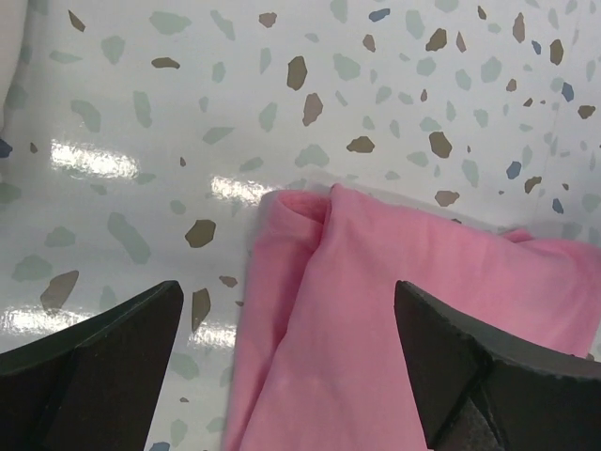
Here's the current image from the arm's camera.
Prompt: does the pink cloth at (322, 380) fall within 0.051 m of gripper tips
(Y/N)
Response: N

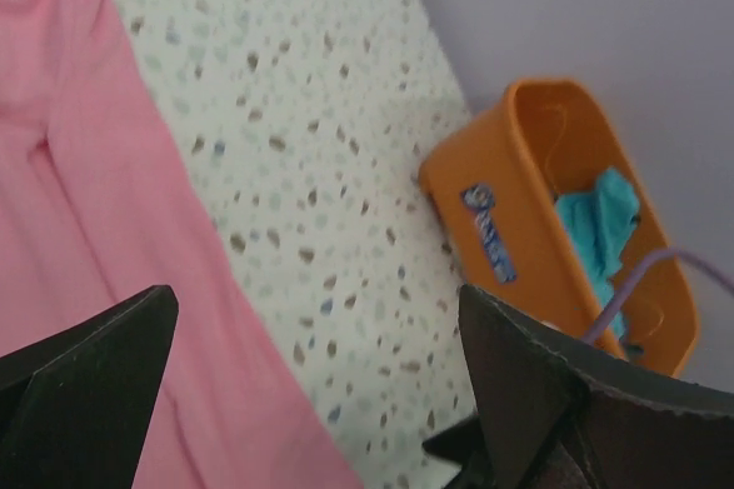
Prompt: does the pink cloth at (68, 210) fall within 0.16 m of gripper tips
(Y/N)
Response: N

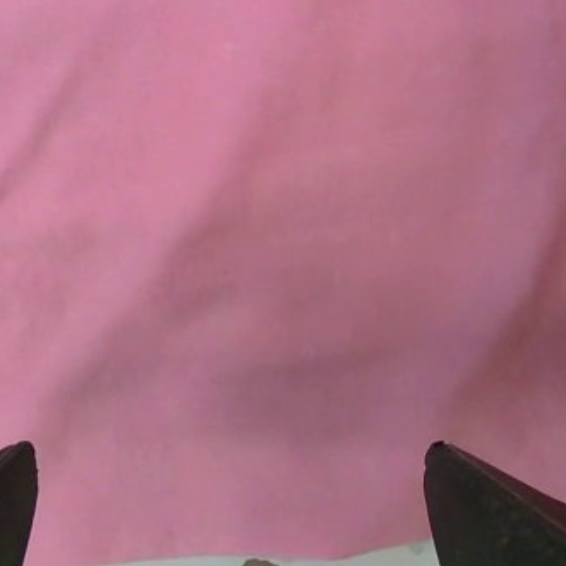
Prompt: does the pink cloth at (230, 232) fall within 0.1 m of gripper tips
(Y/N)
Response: Y

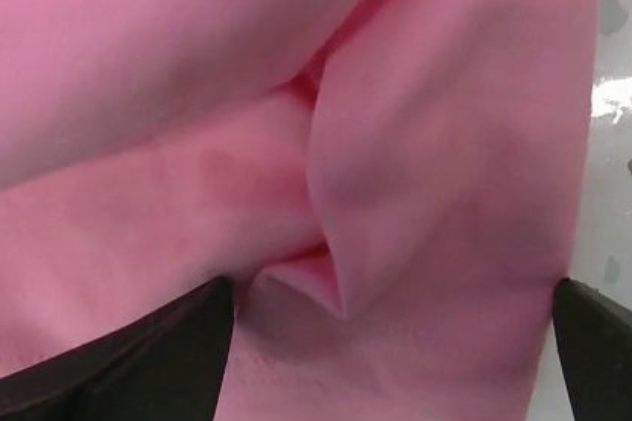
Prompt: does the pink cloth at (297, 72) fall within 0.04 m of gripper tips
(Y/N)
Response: N

